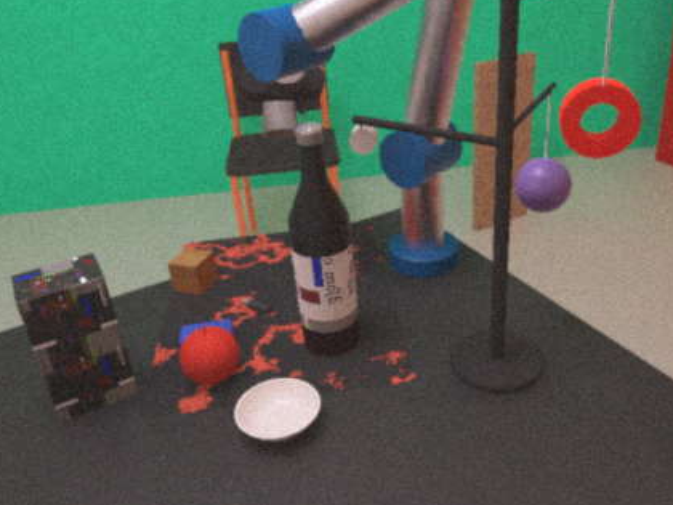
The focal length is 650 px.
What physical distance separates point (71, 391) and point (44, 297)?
130 mm

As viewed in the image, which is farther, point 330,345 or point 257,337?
point 257,337

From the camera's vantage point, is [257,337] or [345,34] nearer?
[345,34]

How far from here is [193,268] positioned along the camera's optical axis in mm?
993

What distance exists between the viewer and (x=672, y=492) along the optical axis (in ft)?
2.036

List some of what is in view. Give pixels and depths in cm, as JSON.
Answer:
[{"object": "bottle", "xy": [322, 254], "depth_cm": 77.7}, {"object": "box", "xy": [74, 335], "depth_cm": 75.7}, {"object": "bowl", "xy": [278, 409], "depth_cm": 77.1}, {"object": "block", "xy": [193, 271], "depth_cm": 99.7}]

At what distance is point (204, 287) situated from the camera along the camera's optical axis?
3.351 ft

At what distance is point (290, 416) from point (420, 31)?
0.507 meters

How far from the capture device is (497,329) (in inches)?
30.39

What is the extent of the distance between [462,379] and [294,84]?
0.471 metres

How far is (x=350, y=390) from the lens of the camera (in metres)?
0.794

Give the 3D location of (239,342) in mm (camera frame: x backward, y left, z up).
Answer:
(-900, 132, -123)

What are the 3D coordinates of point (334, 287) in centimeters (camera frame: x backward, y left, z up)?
(-80.2, 0.2, -4.3)

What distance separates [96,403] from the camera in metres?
0.806

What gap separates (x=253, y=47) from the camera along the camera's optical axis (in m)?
0.814

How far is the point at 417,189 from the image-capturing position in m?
0.950

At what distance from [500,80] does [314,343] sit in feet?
1.346
